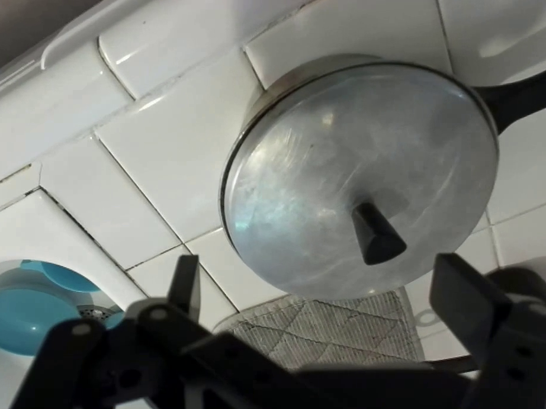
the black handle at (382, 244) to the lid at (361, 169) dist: 1.6 in.
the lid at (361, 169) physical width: 5.9 in.
